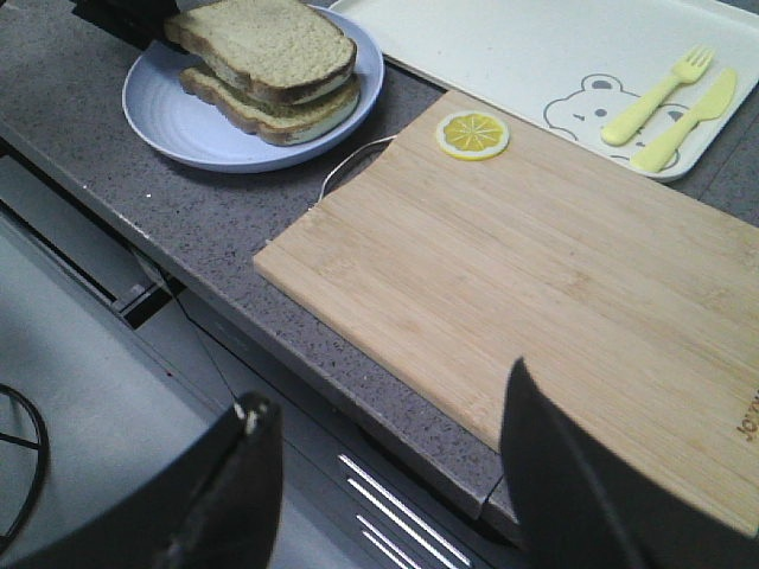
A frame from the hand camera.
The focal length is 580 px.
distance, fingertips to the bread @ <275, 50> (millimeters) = 426
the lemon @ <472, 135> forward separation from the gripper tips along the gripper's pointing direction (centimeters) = 38
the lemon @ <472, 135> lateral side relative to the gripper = right
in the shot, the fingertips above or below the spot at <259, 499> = above
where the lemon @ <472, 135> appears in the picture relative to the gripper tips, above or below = above
